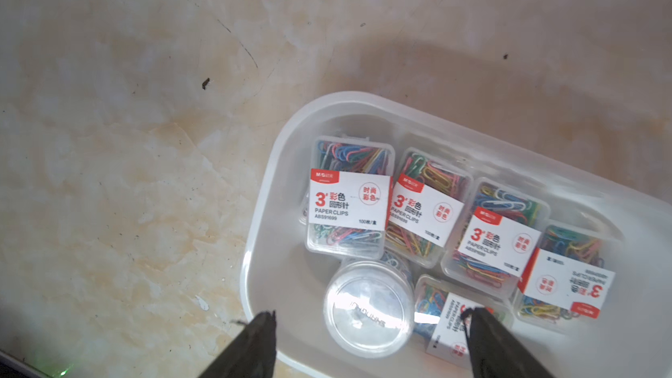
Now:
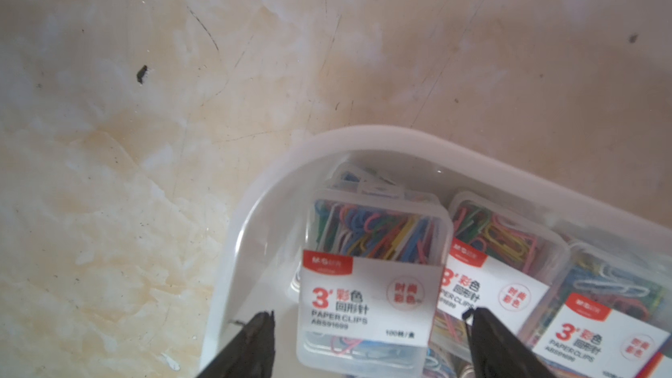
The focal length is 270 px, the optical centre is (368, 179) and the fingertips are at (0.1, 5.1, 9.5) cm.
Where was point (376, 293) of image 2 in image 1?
[352, 194]
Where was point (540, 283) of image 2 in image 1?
[458, 201]
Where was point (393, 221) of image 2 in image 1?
[364, 155]
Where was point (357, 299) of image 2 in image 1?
[342, 198]
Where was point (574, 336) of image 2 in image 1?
[482, 237]
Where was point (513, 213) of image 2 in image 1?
[441, 160]
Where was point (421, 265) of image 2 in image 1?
[378, 175]
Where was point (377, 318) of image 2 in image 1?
[354, 211]
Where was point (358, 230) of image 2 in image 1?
[342, 160]
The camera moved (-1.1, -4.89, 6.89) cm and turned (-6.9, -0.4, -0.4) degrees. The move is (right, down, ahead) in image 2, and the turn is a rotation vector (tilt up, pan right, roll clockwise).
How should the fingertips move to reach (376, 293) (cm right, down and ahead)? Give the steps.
Match in image 1: (352, 194)
Lens distortion: small
Without the rotation = (352, 194) rotated by (6.9, 0.4, 0.4) degrees = (354, 161)
Shift in y = 161 - 293 = -132 px
Pixels from centre = 161 - 179 = -18 px
Depth = (focal length · move down - pixels from centre · move ahead) / shift = (270 · (-4.89) - (-18) · 6.89) / (-132) = (-1320.3 - (-124.02)) / (-132) = -1196.28 / (-132) = 9.1 cm
Right of the camera ≈ 0.3 cm
Down from the camera ≈ 3.6 cm
From the fingertips = (right, down, depth) - fingertips = (0.3, 3.6, 9.1) - (0.1, 5.1, 9.5) = (0.2, -1.5, -0.4) cm
Between the fingers? maybe
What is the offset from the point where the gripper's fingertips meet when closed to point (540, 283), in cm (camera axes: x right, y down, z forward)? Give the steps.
Match in image 1: (458, 201)
Lens distortion: small
Without the rotation = (458, 201) rotated by (6.9, 0.4, 0.4) degrees = (460, 169)
Shift in y = 169 - 283 = -114 px
Pixels from centre = 169 - 179 = -10 px
Depth = (focal length · move down - pixels from centre · move ahead) / shift = (270 · (-4.89) - (-10) · 6.89) / (-114) = (-1320.3 - (-68.9)) / (-114) = -1251.4 / (-114) = 11.0 cm
Right of the camera ≈ 7.0 cm
Down from the camera ≈ 3.9 cm
From the fingertips = (right, down, depth) - fingertips = (7.0, 3.9, 11.0) - (0.1, 5.1, 9.5) = (6.9, -1.2, 1.5) cm
Between the fingers? no
